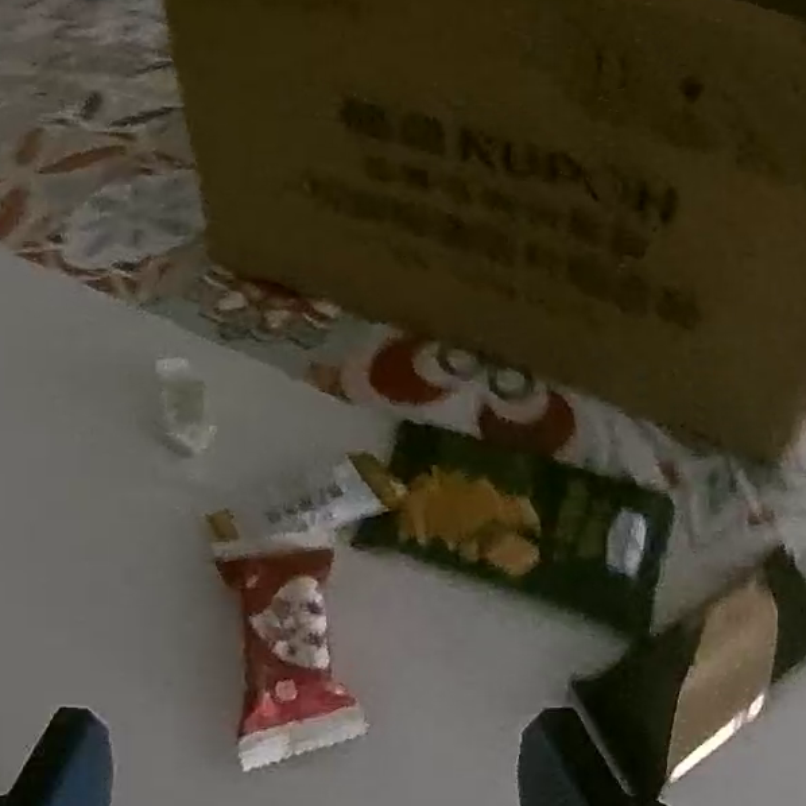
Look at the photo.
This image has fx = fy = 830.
How long is the green cracker packet @ (561, 534) from one end to the other?
Answer:
about 3.3 in
Which one's further back, the green cracker packet @ (561, 534) or the brown cardboard box?
Answer:
the green cracker packet
